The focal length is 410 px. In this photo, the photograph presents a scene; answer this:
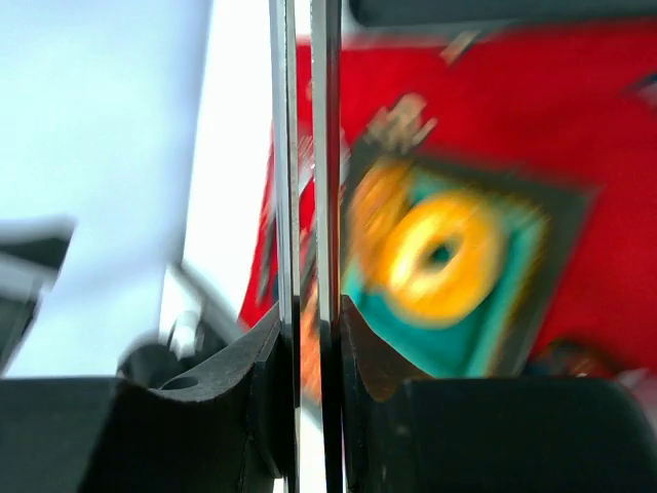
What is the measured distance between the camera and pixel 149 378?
1.678ft

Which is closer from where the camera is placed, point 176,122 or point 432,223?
point 432,223

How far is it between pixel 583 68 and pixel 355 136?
19.3 centimetres

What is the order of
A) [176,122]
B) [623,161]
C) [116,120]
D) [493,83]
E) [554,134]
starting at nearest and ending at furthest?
[623,161]
[554,134]
[493,83]
[116,120]
[176,122]

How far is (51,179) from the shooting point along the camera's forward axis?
0.65 m

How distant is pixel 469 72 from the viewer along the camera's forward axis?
0.30 metres

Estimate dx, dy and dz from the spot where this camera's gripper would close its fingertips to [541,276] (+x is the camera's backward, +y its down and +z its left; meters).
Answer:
(-0.107, -0.002, -0.139)

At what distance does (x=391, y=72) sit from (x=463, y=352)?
243 millimetres

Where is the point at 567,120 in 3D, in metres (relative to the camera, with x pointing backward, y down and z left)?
(-0.247, -0.079, -0.146)

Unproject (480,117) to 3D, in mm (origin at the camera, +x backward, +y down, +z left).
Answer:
(-292, -95, -109)

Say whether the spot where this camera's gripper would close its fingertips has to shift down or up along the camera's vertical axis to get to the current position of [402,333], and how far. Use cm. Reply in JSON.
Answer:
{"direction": "down", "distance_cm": 5.3}

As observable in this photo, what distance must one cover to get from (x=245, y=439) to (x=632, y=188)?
250 millimetres

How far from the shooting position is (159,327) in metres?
0.87

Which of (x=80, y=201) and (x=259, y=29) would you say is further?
(x=80, y=201)

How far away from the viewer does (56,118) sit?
0.62 meters

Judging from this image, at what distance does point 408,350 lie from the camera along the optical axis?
344 mm

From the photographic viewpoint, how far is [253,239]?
568 millimetres

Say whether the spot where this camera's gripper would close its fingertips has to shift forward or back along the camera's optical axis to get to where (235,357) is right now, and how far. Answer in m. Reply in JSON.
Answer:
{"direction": "back", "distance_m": 0.061}

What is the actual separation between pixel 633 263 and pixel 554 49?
0.456ft

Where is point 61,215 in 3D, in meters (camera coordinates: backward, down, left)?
(-0.675, -0.058, 0.453)

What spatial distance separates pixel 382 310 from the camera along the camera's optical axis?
1.205ft

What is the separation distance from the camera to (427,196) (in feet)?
1.04

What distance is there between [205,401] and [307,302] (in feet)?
1.28

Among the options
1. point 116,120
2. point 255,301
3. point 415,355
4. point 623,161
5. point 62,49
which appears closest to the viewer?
point 623,161

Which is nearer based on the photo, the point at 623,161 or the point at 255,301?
the point at 623,161

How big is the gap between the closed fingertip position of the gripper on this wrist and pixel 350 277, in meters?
0.25

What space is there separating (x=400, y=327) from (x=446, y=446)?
330 mm
